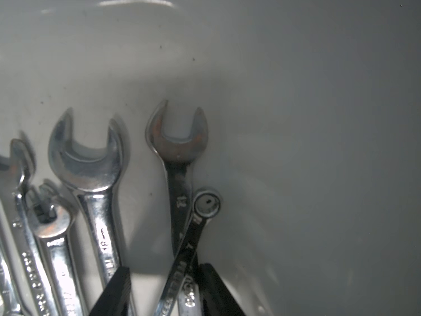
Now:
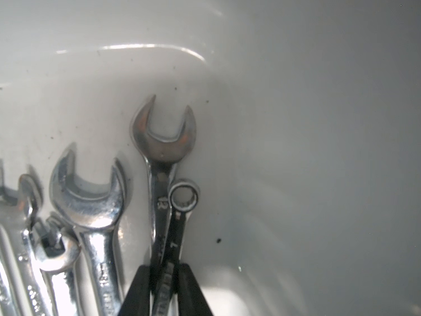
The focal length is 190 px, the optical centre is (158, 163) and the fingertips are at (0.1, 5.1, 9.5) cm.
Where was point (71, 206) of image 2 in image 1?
[69, 168]
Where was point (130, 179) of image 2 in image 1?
[127, 142]
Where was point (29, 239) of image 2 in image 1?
[23, 206]
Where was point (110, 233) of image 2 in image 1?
[109, 196]
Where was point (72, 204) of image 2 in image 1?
[70, 166]
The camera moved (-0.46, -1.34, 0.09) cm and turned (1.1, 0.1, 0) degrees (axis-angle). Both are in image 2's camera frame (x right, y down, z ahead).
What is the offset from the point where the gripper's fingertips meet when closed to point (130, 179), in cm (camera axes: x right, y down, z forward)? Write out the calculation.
In image 1: (127, 142)
Lens distortion: small, but non-square pixels can throw off triangulation
Depth by eye ≈ 8.9 cm
Right of the camera = (x − centre x) × depth / focal length = (130 − 158) × 8.9 / 190 = -1.3 cm
Down from the camera = (y − centre y) × depth / focal length = (179 − 163) × 8.9 / 190 = 0.7 cm
From the fingertips = (right, down, depth) − fingertips = (-1.3, 0.7, 8.9) − (0.1, 5.1, 9.5) = (-1.4, -4.4, -0.6) cm
Is that point where the fingertips would close? no
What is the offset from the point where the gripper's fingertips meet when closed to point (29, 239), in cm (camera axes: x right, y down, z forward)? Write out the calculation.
In image 1: (23, 206)
Lens distortion: small
Corrected for the turn = (23, 206) rotated by (-1.1, -0.1, 0) degrees = (22, 210)
Shift in y = 210 − 239 = -29 px
Pixels from centre = 210 − 163 = 47 px
Depth = (focal length × move down − pixels from centre × move ahead) / shift = (190 × (-1.34) − 47 × 0.09) / (-29) = (-254.6 − 4.23) / (-29) = -258.83 / (-29) = 8.9 cm
Right of the camera ≈ -6.1 cm
Down from the camera ≈ 3.4 cm
From the fingertips = (right, down, depth) − fingertips = (-6.1, 3.4, 8.9) − (0.1, 5.1, 9.5) = (-6.2, -1.7, -0.6) cm
Is that point where the fingertips would close? no
